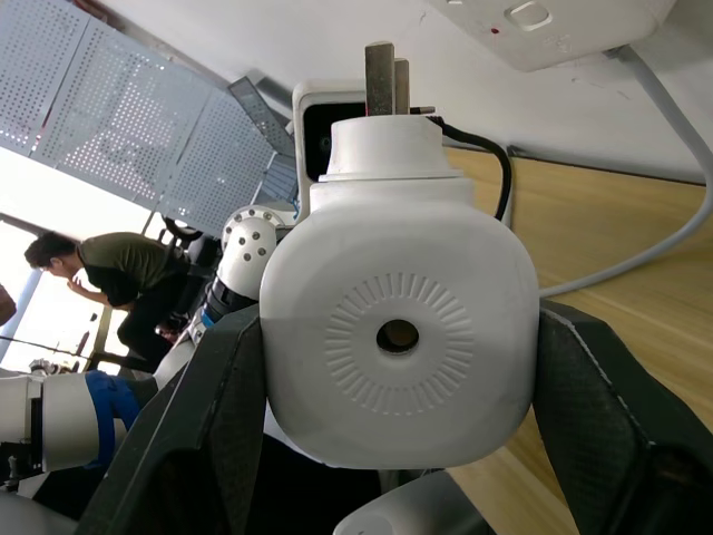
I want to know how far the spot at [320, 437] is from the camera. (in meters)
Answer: 0.091
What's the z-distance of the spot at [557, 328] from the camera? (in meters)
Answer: 0.081
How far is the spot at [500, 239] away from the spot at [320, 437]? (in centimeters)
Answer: 5.5
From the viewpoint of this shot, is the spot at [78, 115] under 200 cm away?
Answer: Yes
